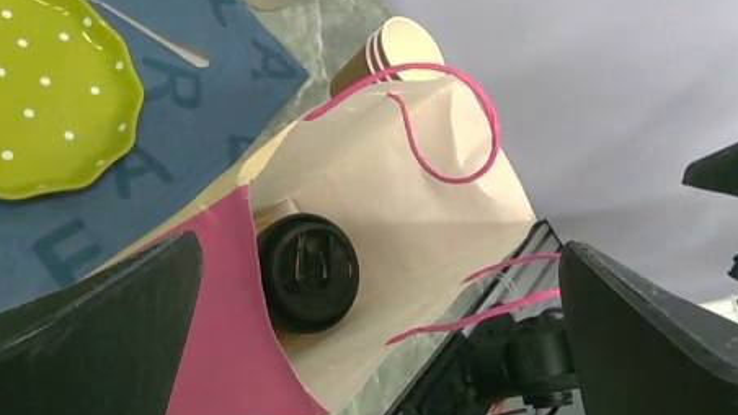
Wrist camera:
Input: How far are the fingers' ends from the yellow dotted plate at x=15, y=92?
(a) 76.9 centimeters (b) 26.0 centimeters (c) 132.2 centimeters (d) 44.7 centimeters
Output: d
Input: Check whether the blue cloth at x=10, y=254 sits less than 90 centimeters away from the jaw tips.
(a) No (b) Yes
Output: b
